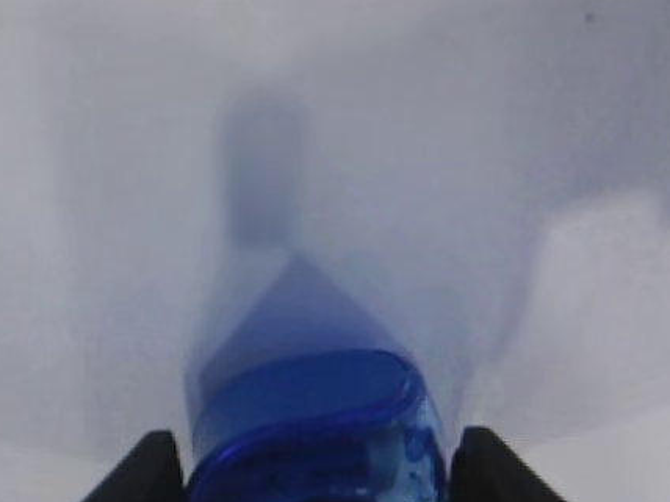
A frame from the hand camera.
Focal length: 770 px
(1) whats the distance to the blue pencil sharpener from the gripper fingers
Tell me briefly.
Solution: 1.0 cm, roughly.
